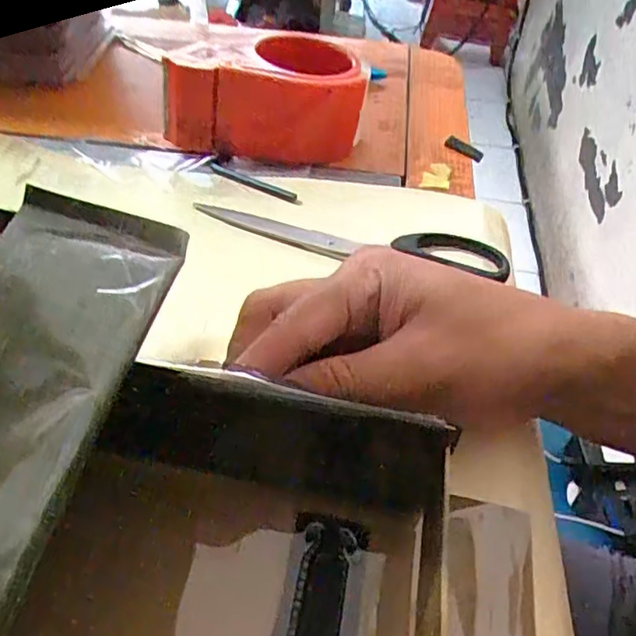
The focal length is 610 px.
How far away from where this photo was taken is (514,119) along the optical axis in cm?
220.7

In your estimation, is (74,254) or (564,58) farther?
(564,58)

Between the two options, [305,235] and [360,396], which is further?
[305,235]

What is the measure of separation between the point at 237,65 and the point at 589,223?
1.100 metres

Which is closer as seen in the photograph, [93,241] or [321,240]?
[93,241]

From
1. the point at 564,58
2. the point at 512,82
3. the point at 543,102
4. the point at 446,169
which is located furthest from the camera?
the point at 512,82

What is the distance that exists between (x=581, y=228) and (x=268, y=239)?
1115mm

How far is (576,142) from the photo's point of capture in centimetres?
165.0

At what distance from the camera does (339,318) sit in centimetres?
24.3

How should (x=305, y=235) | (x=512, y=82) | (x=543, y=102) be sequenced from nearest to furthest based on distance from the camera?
(x=305, y=235), (x=543, y=102), (x=512, y=82)

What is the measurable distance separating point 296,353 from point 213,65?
24.2cm

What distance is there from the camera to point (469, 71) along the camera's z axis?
2.284 m

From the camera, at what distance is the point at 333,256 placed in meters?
0.367

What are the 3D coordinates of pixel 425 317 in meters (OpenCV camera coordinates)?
(0.042, 0.000, 0.237)

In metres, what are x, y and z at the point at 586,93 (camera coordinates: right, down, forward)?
(0.673, -0.564, 1.528)

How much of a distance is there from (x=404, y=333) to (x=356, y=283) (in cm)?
2.9

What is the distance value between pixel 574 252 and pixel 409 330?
4.044 feet

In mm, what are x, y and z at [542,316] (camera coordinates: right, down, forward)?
(91, -1, 248)

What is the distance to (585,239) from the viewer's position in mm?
1312

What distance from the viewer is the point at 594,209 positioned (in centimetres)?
129.5

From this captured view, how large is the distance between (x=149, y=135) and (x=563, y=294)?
1.148 m

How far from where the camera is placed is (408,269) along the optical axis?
0.809 ft

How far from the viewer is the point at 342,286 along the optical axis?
0.250 meters
